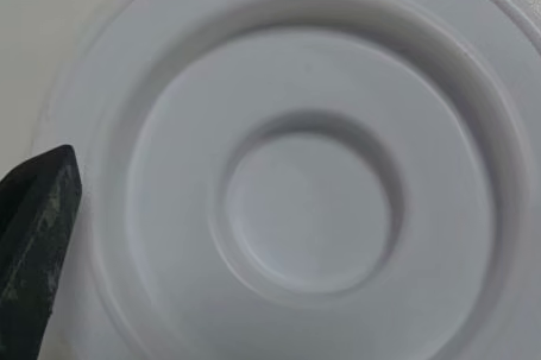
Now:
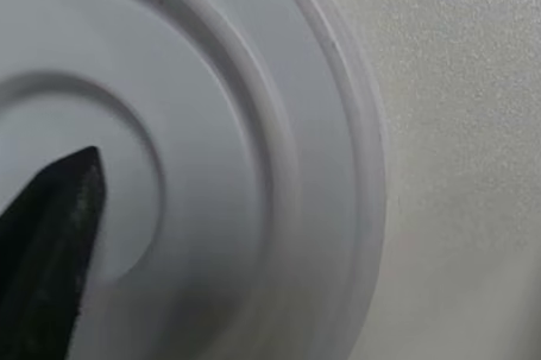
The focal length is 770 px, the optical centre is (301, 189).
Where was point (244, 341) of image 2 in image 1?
[487, 329]
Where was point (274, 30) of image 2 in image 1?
[510, 65]
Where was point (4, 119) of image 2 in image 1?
[255, 156]
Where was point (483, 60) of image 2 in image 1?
out of view
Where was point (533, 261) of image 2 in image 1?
out of view
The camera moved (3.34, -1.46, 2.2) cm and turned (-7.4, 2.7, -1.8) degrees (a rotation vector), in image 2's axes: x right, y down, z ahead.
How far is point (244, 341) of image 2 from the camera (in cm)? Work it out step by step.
Match in image 1: (487, 329)
Lens distortion: small
Without the rotation = (487, 329) rotated by (7.4, -2.7, 1.8) degrees = (444, 232)
Shift in x = 444 − 244 = 200 px
Pixels from centre = 444 − 301 = 143 px
Depth = (focal length × move right − pixels from centre × move ahead) ÷ shift = (770 × 3.34 − 143 × 2.2) ÷ 200 = (2571.8 − 314.6) ÷ 200 = 2257.2 ÷ 200 = 11.3 cm
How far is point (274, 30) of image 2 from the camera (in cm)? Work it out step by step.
Match in image 1: (510, 65)
Lens distortion: small
Without the rotation = (510, 65) rotated by (7.4, -2.7, 1.8) degrees = (482, -31)
Shift in x = 482 − 274 = 208 px
Pixels from centre = 482 − 301 = 181 px
Depth = (focal length × move right − pixels from centre × move ahead) ÷ shift = (770 × 3.34 − 181 × 2.2) ÷ 208 = (2571.8 − 398.2) ÷ 208 = 2173.6 ÷ 208 = 10.4 cm
